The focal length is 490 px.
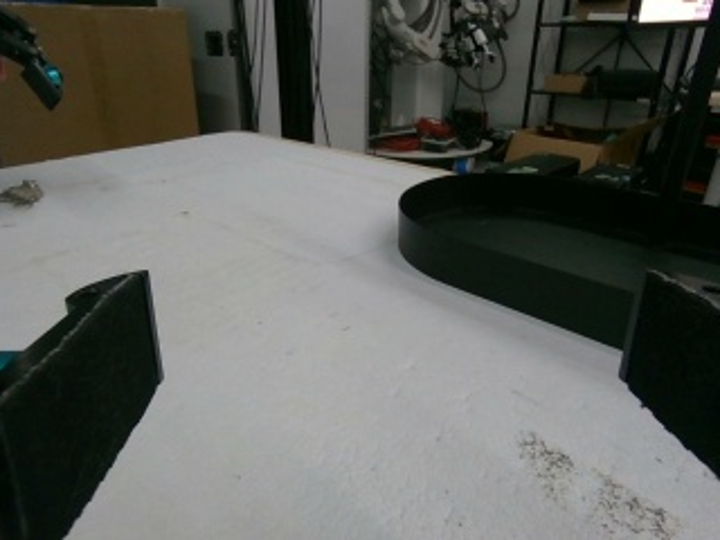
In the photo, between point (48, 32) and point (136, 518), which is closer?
point (136, 518)

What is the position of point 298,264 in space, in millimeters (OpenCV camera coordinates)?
(-40, -4, 310)

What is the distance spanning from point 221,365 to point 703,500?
0.18 m

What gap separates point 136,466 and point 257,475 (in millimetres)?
43

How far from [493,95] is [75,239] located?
341.7 centimetres

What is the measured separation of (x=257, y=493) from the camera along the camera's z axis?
0.16 metres

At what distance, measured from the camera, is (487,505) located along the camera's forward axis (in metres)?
0.15

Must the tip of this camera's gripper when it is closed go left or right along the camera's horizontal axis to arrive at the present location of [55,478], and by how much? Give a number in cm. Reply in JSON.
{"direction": "left", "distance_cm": 4.2}

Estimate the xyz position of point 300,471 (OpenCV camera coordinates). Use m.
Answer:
(-0.020, 0.068, 0.164)

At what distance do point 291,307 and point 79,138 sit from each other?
190.2cm

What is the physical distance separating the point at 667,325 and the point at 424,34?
117.76 inches

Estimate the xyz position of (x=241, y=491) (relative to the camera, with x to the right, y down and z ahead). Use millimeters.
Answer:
(-38, 72, 157)

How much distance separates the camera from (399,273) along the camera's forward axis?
0.973 feet

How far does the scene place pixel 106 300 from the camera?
74 millimetres

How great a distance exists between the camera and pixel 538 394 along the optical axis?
0.650 feet

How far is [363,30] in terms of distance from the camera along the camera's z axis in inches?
97.77

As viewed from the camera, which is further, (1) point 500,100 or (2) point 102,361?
(1) point 500,100

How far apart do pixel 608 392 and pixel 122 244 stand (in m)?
0.31

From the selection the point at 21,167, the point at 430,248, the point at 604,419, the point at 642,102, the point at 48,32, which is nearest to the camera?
the point at 604,419

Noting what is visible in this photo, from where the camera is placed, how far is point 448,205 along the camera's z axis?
393 mm

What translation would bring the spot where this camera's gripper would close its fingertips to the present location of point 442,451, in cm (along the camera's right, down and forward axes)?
(2.5, 5.7, 6.0)

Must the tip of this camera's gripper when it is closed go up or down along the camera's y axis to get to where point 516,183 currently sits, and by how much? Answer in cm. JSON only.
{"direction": "up", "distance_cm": 7.5}

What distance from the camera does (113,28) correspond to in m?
1.74

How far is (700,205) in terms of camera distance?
32.2 cm

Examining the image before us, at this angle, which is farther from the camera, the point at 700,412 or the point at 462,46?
the point at 462,46

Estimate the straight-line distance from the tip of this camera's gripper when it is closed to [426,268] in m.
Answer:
0.19

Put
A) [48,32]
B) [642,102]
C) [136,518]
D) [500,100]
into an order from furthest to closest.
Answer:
[500,100]
[642,102]
[48,32]
[136,518]
